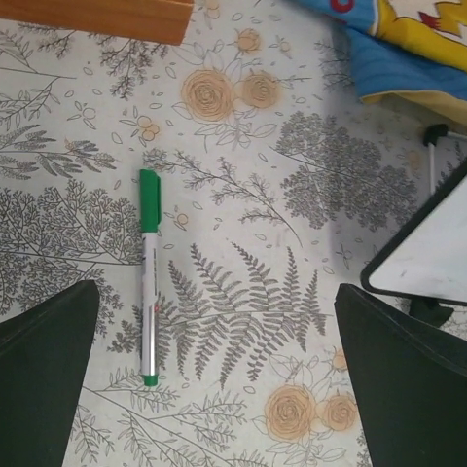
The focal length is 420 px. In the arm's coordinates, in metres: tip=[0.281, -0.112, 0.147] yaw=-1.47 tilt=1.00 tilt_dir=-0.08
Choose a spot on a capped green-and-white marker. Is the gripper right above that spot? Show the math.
Capped green-and-white marker: pixel (148, 272)
Where the gripper would land: (165, 285)
Offset right in the image ≈ -0.012 m
Offset up in the image ≈ 0.008 m
Image right, in the arm's axes = (cos(yaw), sin(yaw)) = (cos(-1.47), sin(-1.47)) = (0.101, -0.995)
Image up, in the arm's axes = (-sin(yaw), cos(yaw)) = (0.995, 0.101)
Move = offset right · image right + offset up · image up = -0.012 · (0.101, -0.995) + 0.008 · (0.995, 0.101) = (0.007, 0.013) m
New position = tip + move = (0.281, -0.112) + (0.007, 0.013) = (0.288, -0.099) m
Distance to move = √(0.007² + 0.013²) = 0.015 m
Lined up (within 0.02 m)? 0.015 < 0.02, so yes
